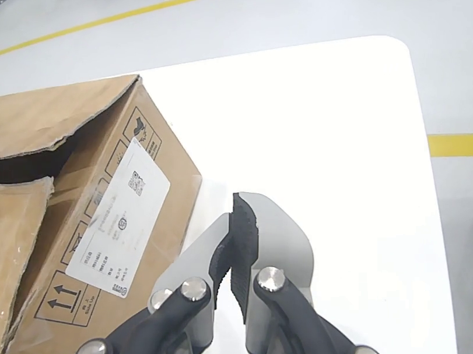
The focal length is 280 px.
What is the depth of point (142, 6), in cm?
207.5
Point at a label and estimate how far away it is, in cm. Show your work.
Position in the image: (108, 254)
Endpoints: (94, 286), (147, 153)
Apparent size = √((147 - 94)² + (286 - 153)²) = 143 px
True size ≈ 12.6 cm
Depth = focal length · true size / apparent size = 280 · 12.6 / 143 = 24.7 cm
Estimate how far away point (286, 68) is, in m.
0.441
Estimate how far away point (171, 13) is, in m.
1.904
